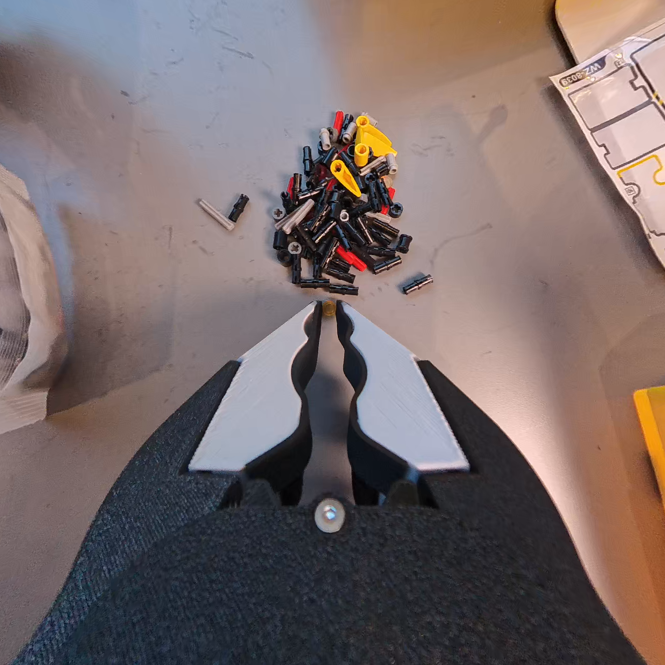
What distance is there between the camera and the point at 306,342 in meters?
0.104

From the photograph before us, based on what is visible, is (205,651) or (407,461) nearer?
(205,651)

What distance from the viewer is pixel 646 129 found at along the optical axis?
0.509 ft

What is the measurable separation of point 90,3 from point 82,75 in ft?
0.163

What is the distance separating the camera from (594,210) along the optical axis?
6.26 inches

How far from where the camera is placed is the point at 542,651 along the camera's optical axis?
1.48 inches

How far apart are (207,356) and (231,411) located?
0.291 feet

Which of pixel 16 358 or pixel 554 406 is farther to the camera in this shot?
pixel 554 406

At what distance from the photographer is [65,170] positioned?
168 millimetres

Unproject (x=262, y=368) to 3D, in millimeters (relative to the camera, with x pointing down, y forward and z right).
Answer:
(12, 92, -23)

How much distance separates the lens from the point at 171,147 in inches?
6.63

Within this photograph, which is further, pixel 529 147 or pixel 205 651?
pixel 529 147

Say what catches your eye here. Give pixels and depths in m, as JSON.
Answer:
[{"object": "table", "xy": [143, 143], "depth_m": 0.169}]

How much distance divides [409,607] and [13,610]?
223mm

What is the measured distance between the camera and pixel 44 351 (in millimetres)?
129

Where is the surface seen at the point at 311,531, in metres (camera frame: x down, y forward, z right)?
(0.035, 0.049, -0.004)

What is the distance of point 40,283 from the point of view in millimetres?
126

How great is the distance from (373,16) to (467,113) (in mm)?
86
